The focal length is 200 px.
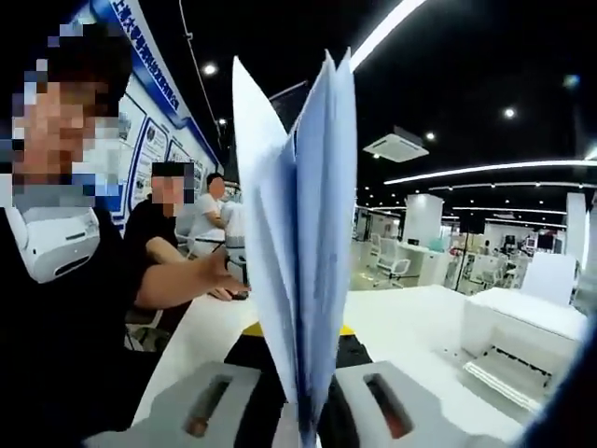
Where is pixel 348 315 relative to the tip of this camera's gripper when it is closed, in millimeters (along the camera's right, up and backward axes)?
(139, -209, -398)

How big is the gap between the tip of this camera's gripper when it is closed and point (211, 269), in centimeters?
26.7

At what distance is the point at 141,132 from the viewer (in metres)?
1.361

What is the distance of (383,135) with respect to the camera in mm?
2723

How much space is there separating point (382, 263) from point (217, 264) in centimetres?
342.6

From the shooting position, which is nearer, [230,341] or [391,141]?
[230,341]

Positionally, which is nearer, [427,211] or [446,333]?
[446,333]

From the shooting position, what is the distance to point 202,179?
13.822 ft

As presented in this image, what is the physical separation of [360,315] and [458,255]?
12.532 ft

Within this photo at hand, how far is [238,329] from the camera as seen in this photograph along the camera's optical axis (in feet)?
1.267

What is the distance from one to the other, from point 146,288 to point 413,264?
4024 mm

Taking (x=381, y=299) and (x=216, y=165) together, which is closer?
(x=381, y=299)

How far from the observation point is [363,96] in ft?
7.423

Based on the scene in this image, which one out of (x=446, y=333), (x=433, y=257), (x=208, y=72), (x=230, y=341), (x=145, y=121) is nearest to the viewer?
(x=230, y=341)

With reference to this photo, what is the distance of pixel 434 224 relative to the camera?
4872 mm

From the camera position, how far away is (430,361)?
27.4 cm

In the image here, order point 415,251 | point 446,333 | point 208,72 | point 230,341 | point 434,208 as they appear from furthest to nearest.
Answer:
point 434,208, point 415,251, point 208,72, point 446,333, point 230,341

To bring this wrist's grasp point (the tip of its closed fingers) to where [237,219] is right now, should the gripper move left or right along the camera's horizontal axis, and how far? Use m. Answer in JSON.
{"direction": "left", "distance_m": 0.104}

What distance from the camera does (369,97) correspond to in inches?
88.00

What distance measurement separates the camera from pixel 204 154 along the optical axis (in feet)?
12.958

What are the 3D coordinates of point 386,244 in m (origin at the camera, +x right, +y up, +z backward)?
(1.647, -0.320, -3.372)

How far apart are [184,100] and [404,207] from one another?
5.732 meters

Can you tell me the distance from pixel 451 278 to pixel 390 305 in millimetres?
3665

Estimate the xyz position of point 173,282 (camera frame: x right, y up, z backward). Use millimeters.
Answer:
(-261, -117, -343)

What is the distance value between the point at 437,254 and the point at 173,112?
4.670 meters

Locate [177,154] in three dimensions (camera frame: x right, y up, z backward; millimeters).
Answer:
(-1874, 1130, -2503)

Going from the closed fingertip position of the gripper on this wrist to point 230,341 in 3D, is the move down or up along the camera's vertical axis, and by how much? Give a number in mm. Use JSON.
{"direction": "down", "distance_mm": 177}
